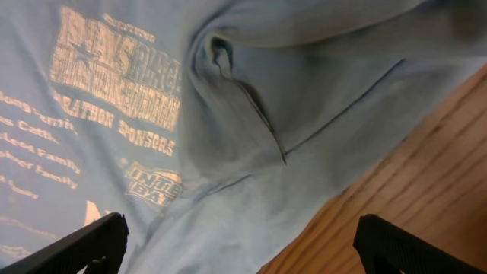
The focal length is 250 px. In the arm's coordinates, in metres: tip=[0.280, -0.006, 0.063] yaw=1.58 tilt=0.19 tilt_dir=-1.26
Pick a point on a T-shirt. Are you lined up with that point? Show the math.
T-shirt: at (200, 113)
Where the gripper would land: (261, 139)
Error right in the image ≈ -0.040 m
Error up in the image ≈ 0.014 m
Image right, in the arm's axes = (cos(yaw), sin(yaw)) = (cos(1.58), sin(1.58)) = (-0.009, 1.000)
Image up, in the arm's axes = (-sin(yaw), cos(yaw)) = (-1.000, -0.009)
Move = error right × image right + error up × image up = -0.040 × (-0.009, 1.000) + 0.014 × (-1.000, -0.009) = (-0.014, -0.040) m
Goal = tip + move = (0.280, -0.006) + (-0.014, -0.040) = (0.266, -0.046) m
Length of the move = √((-0.014)² + (-0.040)²) = 0.042 m
Lined up (within 0.02 m)? 0.042 ≥ 0.02, so no
